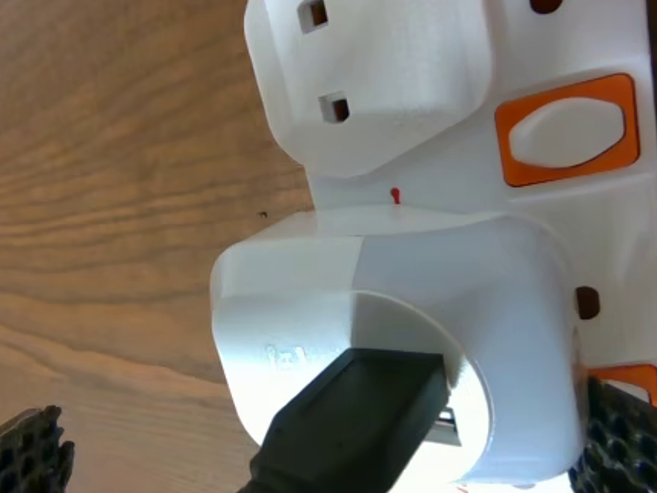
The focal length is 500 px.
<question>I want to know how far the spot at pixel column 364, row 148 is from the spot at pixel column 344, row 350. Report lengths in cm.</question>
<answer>roughly 4.2 centimeters</answer>
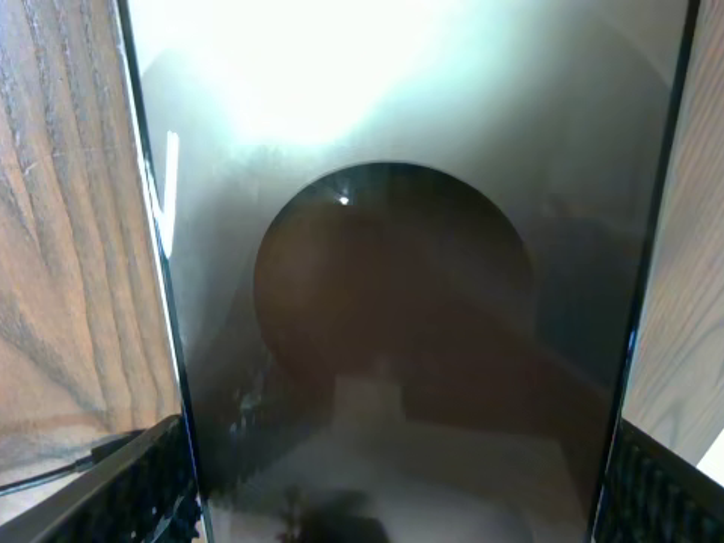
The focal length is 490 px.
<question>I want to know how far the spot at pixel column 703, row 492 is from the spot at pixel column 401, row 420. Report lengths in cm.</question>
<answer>roughly 4.7 centimeters</answer>
